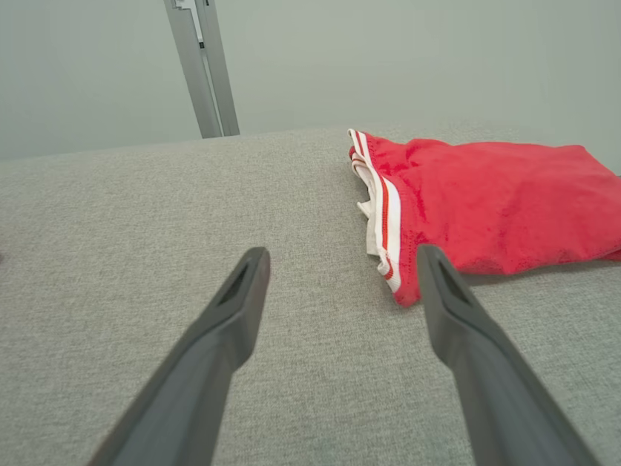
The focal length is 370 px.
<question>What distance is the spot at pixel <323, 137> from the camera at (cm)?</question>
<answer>About 40.8 centimetres.</answer>
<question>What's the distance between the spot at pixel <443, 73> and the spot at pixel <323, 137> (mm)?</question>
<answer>About 416 millimetres.</answer>
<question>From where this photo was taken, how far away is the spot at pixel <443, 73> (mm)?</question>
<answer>About 682 millimetres.</answer>
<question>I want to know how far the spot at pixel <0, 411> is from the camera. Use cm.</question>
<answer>About 17.4 centimetres.</answer>
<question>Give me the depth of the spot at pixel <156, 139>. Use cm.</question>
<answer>About 71.5 centimetres.</answer>
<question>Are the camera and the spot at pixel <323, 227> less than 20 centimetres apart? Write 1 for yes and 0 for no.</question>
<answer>0</answer>
